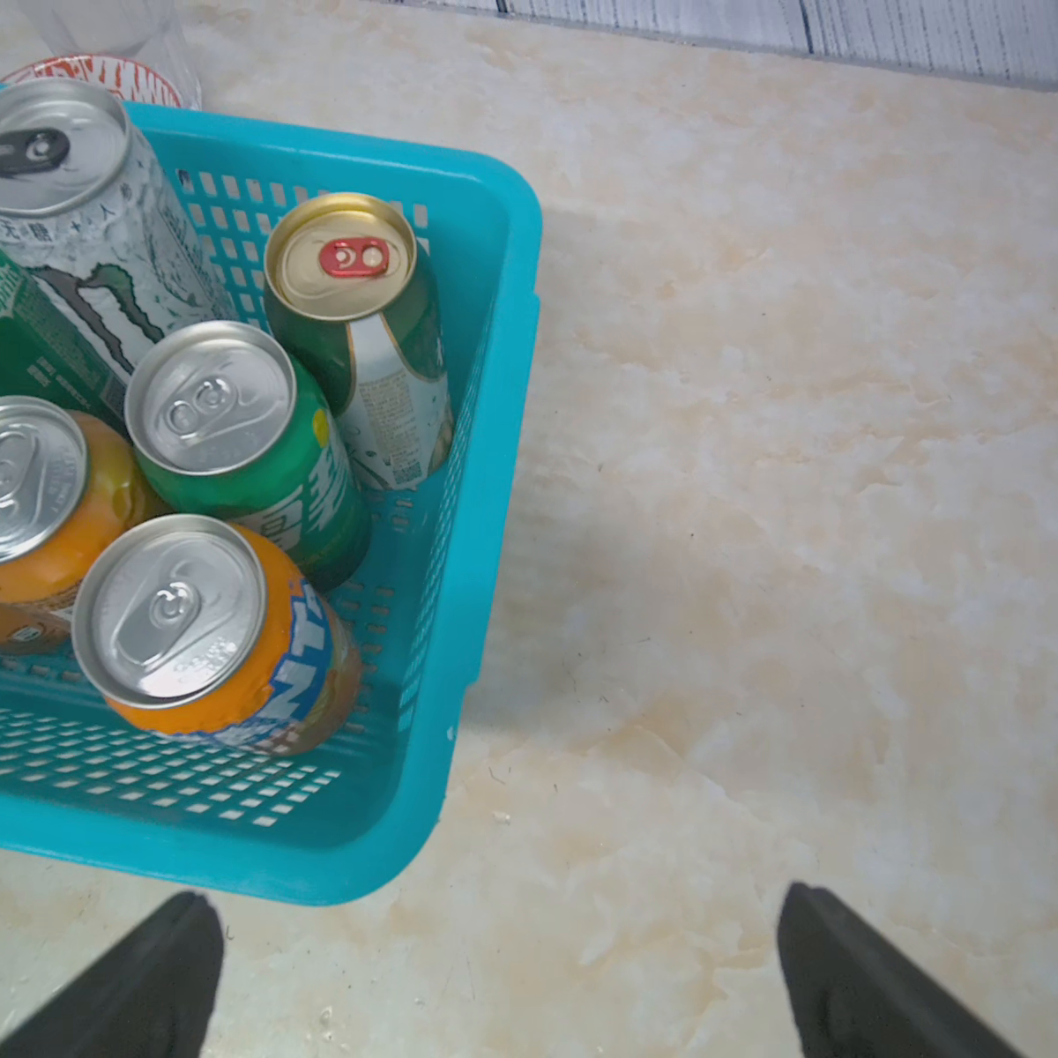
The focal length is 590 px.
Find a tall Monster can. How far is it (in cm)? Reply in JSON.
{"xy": [58, 174], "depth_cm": 17.6}
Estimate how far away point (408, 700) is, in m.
0.217
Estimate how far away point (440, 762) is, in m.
0.167
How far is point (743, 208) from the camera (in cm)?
36.6
